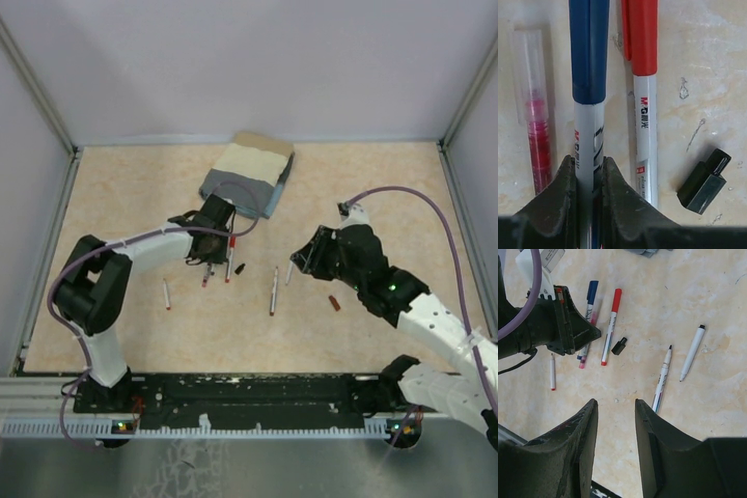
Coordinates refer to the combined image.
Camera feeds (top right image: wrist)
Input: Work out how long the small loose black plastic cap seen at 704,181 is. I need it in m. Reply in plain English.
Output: About 0.033 m.
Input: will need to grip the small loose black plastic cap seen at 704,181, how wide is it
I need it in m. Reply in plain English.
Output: Around 0.016 m across.
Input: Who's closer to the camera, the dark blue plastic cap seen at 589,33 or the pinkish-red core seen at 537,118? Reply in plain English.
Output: The dark blue plastic cap is closer.
